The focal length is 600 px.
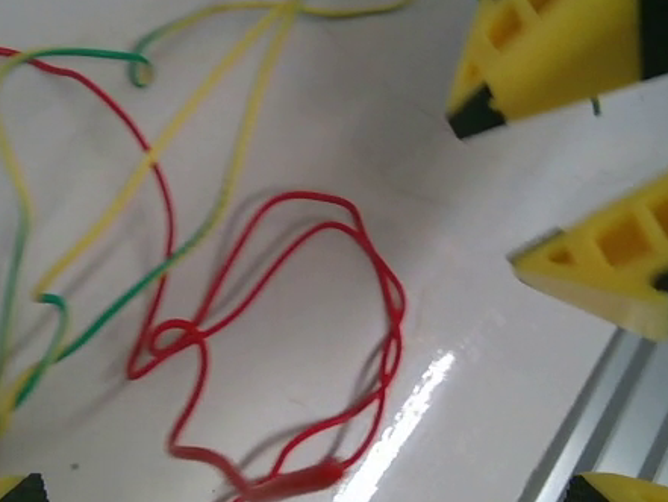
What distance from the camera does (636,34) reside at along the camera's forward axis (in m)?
0.174

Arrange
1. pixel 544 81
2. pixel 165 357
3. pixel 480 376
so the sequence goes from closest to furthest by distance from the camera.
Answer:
pixel 544 81 < pixel 165 357 < pixel 480 376

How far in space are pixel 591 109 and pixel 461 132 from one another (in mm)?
170

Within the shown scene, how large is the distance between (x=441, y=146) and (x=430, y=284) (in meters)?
0.066

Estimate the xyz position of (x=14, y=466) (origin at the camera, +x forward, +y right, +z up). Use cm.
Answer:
(17.8, -10.1, -6.8)

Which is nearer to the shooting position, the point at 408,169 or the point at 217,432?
the point at 217,432

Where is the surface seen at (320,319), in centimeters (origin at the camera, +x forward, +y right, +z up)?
(23.2, -0.6, -2.7)

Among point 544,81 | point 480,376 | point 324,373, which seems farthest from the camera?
point 480,376

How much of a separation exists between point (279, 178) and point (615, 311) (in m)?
0.139

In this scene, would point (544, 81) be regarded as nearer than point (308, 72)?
Yes

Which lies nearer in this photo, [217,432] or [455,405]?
[217,432]

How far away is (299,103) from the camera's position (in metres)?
0.257

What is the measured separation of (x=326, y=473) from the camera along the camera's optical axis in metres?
0.215

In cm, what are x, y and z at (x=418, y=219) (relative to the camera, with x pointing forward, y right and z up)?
(26.3, 3.6, 1.4)

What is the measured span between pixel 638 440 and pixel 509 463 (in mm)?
69

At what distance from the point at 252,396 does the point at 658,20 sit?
0.171 m

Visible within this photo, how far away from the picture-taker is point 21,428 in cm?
18.2

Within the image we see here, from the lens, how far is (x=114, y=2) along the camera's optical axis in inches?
9.35

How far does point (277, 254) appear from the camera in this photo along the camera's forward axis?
23.3 cm

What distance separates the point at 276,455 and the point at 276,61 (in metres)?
0.162

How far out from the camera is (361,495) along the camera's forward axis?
8.59 inches

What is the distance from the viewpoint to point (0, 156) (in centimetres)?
20.3

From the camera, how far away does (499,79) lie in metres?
0.172
